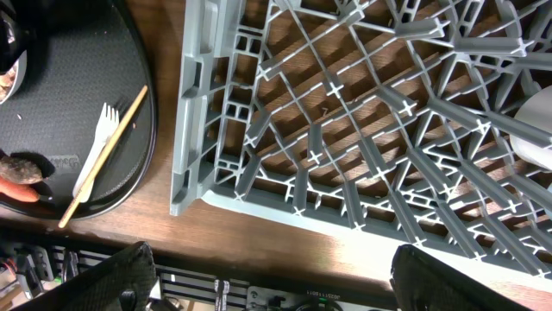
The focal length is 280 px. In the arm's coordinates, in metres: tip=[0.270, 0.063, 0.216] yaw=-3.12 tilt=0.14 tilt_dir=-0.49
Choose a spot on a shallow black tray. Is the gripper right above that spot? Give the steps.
Shallow black tray: pixel (87, 67)
Where the gripper would land: (299, 114)
Error right in the image ~ -0.242 m
Error up in the image ~ 0.046 m
Image right, in the arm's axes = (cos(yaw), sin(yaw)) = (cos(-3.12), sin(-3.12)) = (-1.000, -0.022)
Image up, in the arm's axes = (-sin(yaw), cos(yaw)) = (0.022, -1.000)
Move = error right * image right + error up * image up = -0.242 * (-1.000, -0.022) + 0.046 * (0.022, -1.000) = (0.243, -0.041) m
New position = tip + move = (0.270, 0.063) + (0.243, -0.041) = (0.513, 0.022) m
Length of the move = sqrt(0.243**2 + (-0.041)**2) = 0.246 m
Lined up (within 0.02 m)? 0.246 >= 0.02, so no
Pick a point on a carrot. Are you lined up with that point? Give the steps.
Carrot: pixel (20, 193)
Where the gripper would land: (299, 114)
Error right in the image ~ -0.372 m
Error up in the image ~ -0.117 m
Image right, in the arm's axes = (cos(yaw), sin(yaw)) = (cos(-3.12), sin(-3.12)) = (-1.000, -0.022)
Image up, in the arm's axes = (-sin(yaw), cos(yaw)) = (0.022, -1.000)
Move = error right * image right + error up * image up = -0.372 * (-1.000, -0.022) + (-0.117) * (0.022, -1.000) = (0.369, 0.125) m
New position = tip + move = (0.270, 0.063) + (0.369, 0.125) = (0.639, 0.188) m
Length of the move = sqrt(0.369**2 + 0.125**2) = 0.390 m
Lined up (within 0.02 m)? 0.390 >= 0.02, so no
